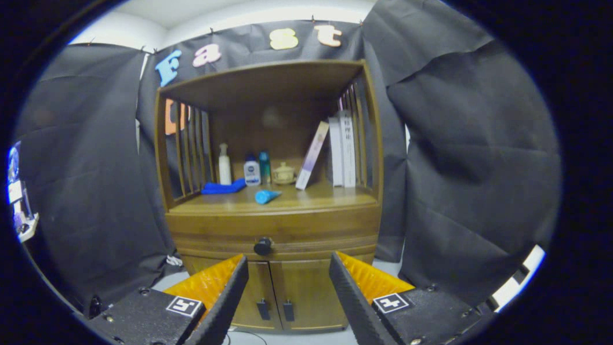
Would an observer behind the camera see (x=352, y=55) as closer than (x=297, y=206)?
No

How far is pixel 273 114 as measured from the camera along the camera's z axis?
0.794 m

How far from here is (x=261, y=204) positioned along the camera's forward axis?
19.64 inches

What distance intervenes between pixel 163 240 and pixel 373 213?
5.025 ft

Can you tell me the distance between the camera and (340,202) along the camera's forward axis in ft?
1.553

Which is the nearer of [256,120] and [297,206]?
[297,206]

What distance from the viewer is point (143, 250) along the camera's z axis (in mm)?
881

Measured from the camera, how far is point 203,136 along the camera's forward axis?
695mm

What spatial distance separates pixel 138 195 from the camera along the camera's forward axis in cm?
96.3

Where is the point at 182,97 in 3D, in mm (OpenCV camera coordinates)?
(-431, -323, 505)

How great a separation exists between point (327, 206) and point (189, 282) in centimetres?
39.8

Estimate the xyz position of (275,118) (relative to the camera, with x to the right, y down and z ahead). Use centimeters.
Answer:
(-13.5, -27.8, 79.6)

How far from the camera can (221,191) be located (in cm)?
66.9

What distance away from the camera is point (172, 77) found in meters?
0.944

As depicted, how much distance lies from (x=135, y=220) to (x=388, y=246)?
1853 millimetres

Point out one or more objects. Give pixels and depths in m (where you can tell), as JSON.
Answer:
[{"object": "countertop", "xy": [317, 199], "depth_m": 0.522}, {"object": "dark round knob", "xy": [263, 246]}, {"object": "blue cloth", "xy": [223, 188], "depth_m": 0.680}, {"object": "small beige pot", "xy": [283, 173], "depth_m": 0.758}]

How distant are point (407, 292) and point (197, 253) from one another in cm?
54.9
